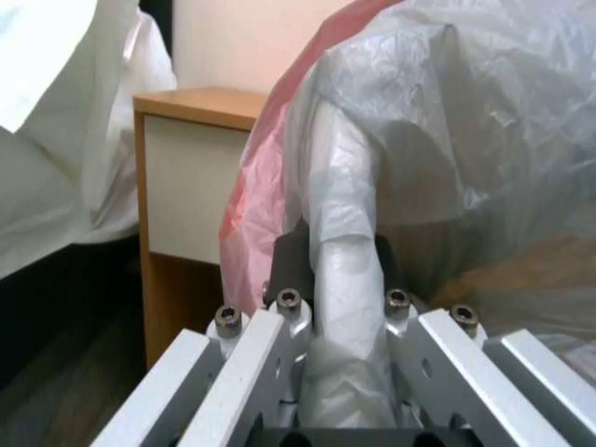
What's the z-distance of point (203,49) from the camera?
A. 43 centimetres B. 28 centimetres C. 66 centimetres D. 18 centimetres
C
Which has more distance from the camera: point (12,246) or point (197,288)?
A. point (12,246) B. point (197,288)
B
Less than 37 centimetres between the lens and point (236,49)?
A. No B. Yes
A
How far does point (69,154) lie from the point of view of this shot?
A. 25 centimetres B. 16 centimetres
A
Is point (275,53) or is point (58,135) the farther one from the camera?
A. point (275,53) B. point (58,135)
A
